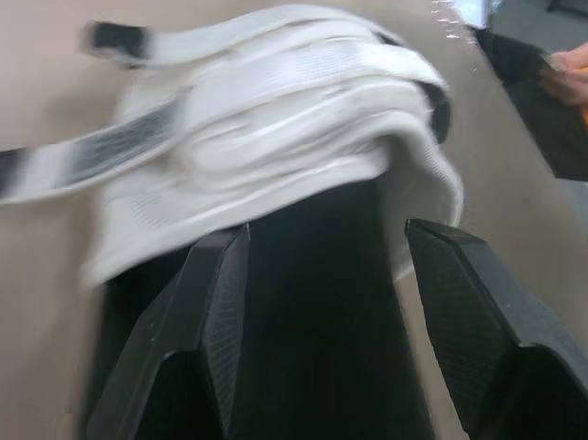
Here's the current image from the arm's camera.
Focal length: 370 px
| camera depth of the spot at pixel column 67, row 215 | 12.4 centimetres |
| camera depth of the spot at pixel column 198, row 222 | 8.6 centimetres |
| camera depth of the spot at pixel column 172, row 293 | 6.3 centimetres |
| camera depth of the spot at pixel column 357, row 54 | 10.5 centimetres |
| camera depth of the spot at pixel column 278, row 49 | 11.0 centimetres |
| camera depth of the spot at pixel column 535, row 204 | 20.0 centimetres |
